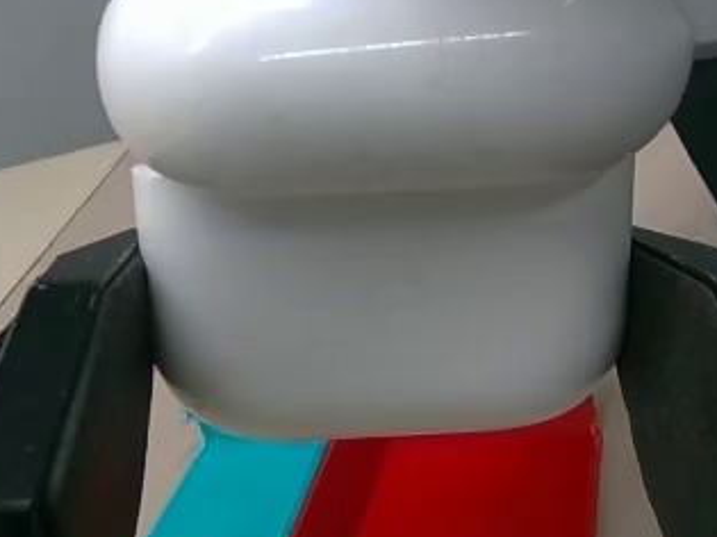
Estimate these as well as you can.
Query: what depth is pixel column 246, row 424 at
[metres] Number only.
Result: 0.093
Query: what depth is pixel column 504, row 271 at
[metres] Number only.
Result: 0.086
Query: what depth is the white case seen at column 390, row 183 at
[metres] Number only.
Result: 0.077
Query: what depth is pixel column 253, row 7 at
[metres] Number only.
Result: 0.070
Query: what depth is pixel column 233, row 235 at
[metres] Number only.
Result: 0.083
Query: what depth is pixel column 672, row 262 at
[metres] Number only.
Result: 0.087
